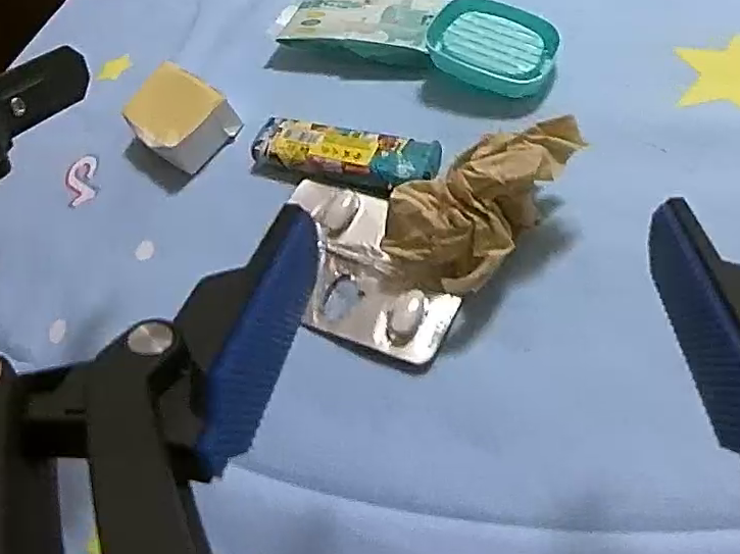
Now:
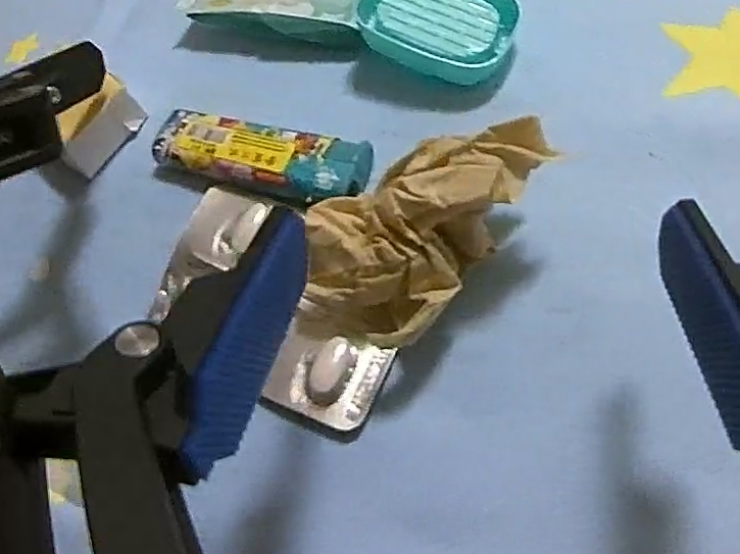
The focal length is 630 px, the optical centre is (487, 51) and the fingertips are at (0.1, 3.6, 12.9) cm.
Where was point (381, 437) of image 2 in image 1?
[446, 370]
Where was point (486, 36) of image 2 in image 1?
[532, 58]
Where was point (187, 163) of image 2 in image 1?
[284, 160]
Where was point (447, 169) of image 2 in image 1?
[504, 155]
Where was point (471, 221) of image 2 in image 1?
[522, 198]
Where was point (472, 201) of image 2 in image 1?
[524, 177]
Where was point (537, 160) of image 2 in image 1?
[573, 148]
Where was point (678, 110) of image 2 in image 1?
[687, 117]
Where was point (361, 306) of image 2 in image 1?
[434, 264]
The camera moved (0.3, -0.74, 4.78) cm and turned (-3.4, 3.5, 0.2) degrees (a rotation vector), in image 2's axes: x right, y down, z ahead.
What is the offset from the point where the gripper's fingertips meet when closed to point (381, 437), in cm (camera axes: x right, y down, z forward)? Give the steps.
In image 1: (446, 370)
Lens distortion: too large to triangulate
Depth ≈ 13.2 cm
Right of the camera ≈ -2.6 cm
Down from the camera ≈ 9.5 cm
Offset = (right, down, depth) − fingertips = (-2.6, 9.5, 13.2) − (0.1, 3.6, 12.9) = (-2.7, 5.9, 0.3) cm
Between the fingers? no
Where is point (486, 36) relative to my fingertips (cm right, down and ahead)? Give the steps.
In image 1: (532, 58)
Lens distortion: small
Without the rotation = (532, 58) rotated by (3.4, -3.5, -0.2) degrees = (493, 21)
Shift in y = 21 − 36 = -15 px
Pixels from centre = 21 − 51 = -30 px
Depth = (focal length × move down − pixels from centre × move ahead) / shift = (630 × (-0.74) − (-30) × 4.78) / (-15) = (-466.2 − (-143.4)) / (-15) = -322.8 / (-15) = 21.5 cm
Right of the camera = (x − centre x) × depth / focal length = (486 − 487) × 21.5 / 630 = 0.0 cm
Down from the camera = (y − centre y) × depth / focal length = (36 − 51) × 21.5 / 630 = -0.5 cm
Offset = (right, down, depth) − fingertips = (0.0, -0.5, 21.5) − (0.1, 3.6, 12.9) = (-0.1, -4.1, 8.6) cm
Between the fingers? no
